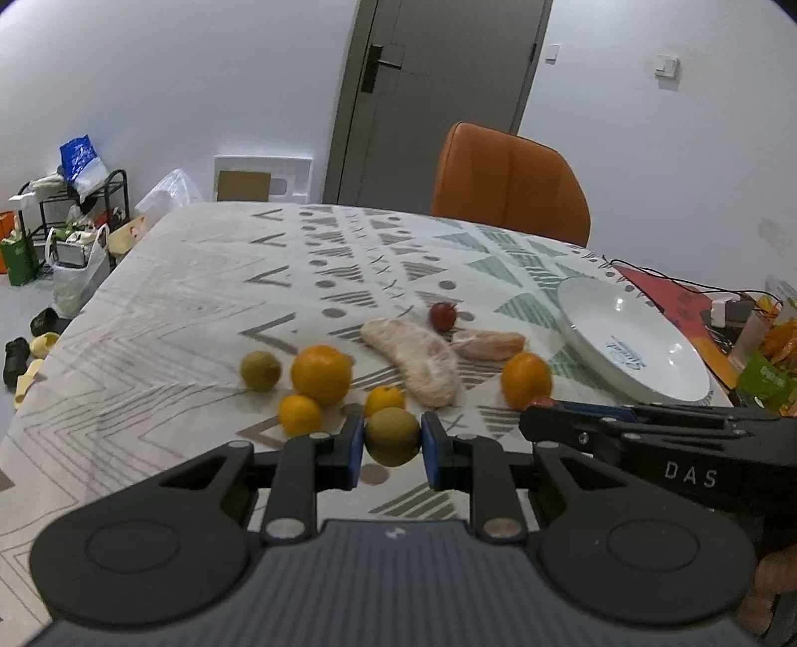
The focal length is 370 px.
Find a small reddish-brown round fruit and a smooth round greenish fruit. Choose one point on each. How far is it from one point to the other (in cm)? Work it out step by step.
Small reddish-brown round fruit: pixel (441, 313), depth ≈ 30.8 cm
Smooth round greenish fruit: pixel (261, 369), depth ≈ 21.4 cm
Difference across the image ≈ 12.6 cm
Depth difference = 30.8 − 21.4 = 9.4 cm
Straight-line distance = √(difference across the image² + depth difference²) = √(12.6² + 9.4²) = 15.7 cm
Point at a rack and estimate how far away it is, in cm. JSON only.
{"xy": [117, 178], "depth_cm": 125.6}
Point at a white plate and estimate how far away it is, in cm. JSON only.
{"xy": [623, 338], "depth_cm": 37.5}
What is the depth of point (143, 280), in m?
0.284
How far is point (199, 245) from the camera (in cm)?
35.4
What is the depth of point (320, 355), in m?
0.217
